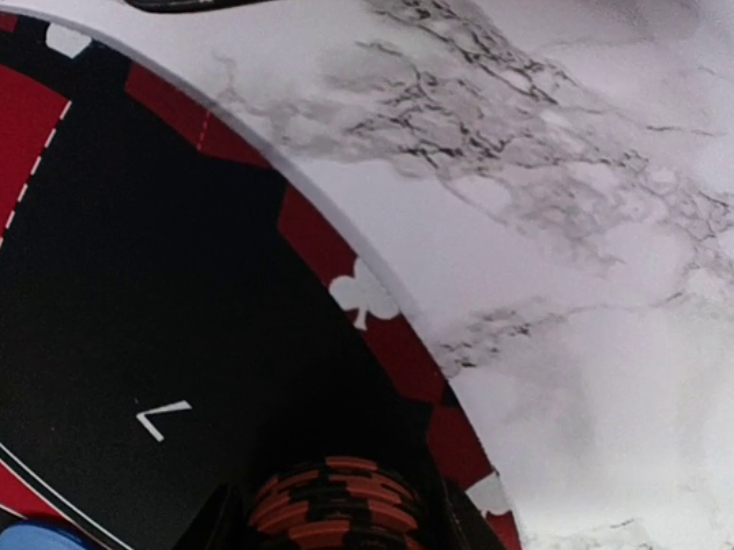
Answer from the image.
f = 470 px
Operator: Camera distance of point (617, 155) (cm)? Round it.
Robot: 10 centimetres
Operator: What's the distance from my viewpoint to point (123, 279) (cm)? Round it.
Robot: 9 centimetres
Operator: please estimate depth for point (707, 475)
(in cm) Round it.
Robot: 12 centimetres
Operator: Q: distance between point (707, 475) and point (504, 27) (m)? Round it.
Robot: 0.15 metres
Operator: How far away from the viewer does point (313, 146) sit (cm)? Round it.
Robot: 10 centimetres
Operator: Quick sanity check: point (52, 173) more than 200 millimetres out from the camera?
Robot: No
